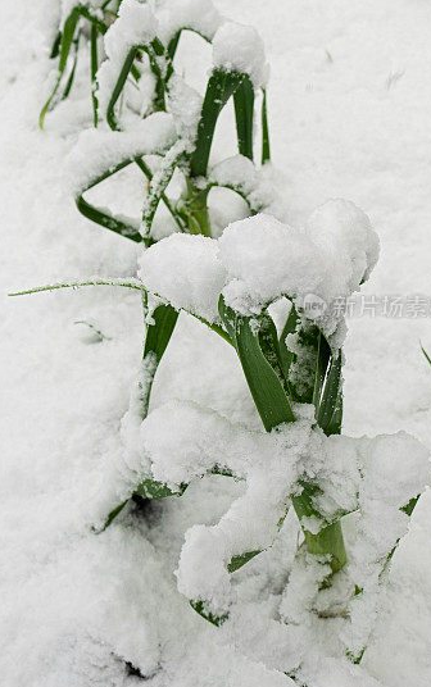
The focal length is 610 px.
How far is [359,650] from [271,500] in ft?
0.69

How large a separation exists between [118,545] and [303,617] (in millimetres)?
277

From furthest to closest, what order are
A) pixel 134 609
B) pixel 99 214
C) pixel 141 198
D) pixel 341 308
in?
pixel 141 198, pixel 99 214, pixel 134 609, pixel 341 308

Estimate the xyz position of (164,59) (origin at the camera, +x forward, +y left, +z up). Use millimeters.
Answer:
(1128, 96, 540)

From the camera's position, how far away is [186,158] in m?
1.11

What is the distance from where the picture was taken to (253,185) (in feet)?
3.76

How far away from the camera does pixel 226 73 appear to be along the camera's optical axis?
1.01 metres

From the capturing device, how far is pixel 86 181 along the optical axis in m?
1.05

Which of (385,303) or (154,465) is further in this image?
(385,303)

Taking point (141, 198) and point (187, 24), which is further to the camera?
point (141, 198)

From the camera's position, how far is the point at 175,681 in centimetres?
83

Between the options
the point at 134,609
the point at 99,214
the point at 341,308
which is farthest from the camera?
the point at 99,214

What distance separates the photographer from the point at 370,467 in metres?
0.69

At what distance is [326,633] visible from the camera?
831mm

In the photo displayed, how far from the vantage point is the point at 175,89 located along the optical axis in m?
1.12

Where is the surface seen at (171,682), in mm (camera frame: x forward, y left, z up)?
(830, 59, -444)

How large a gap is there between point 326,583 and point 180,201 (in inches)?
29.4

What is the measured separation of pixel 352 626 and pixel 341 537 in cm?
11

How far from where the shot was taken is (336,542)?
0.81 metres

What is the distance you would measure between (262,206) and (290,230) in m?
0.59

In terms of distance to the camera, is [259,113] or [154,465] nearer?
[154,465]

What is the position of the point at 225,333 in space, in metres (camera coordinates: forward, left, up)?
(0.72, -0.01, 0.01)

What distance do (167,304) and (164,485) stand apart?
0.23 metres
